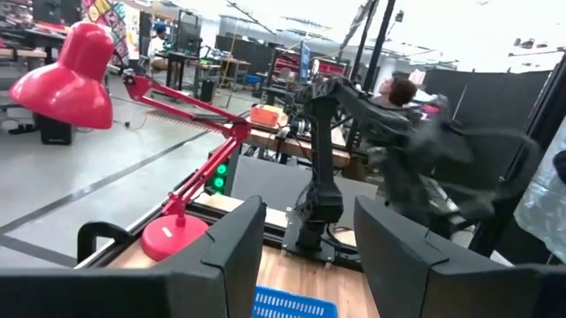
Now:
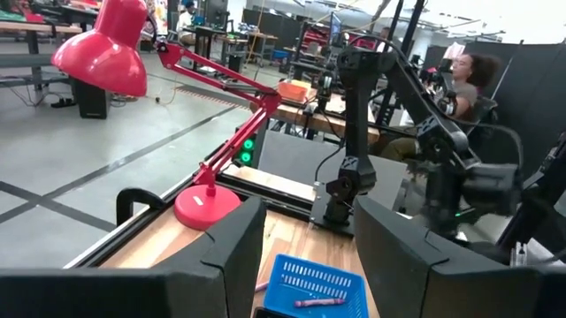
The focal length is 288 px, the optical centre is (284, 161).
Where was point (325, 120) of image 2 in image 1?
[297, 145]
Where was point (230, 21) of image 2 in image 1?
[203, 47]
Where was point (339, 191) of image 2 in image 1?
[308, 216]
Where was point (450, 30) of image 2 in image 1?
[412, 58]
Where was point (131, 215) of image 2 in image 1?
[93, 250]
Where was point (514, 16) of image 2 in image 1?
[465, 47]
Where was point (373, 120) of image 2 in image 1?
[344, 144]
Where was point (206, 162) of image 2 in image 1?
[175, 192]
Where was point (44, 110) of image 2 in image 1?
[2, 137]
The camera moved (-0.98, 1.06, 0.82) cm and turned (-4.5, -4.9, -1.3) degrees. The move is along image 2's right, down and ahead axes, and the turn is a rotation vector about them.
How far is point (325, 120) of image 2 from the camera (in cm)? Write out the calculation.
Same point in image 1: (297, 145)
Lens distortion: small
Corrected for the turn = (297, 145) rotated by (4.5, 4.9, 1.3) degrees = (323, 123)
Disparity in y = 123 - 120 = 3 px, too small to triangulate
Estimated depth ≈ 170.5 cm
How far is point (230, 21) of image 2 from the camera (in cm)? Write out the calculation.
Same point in image 1: (203, 47)
Lens distortion: small
Corrected for the turn = (203, 47) rotated by (4.5, 4.9, 1.3) degrees = (230, 21)
Disparity in x = 230 - 230 = 0 px, too small to triangulate
Estimated depth ≈ 516.5 cm
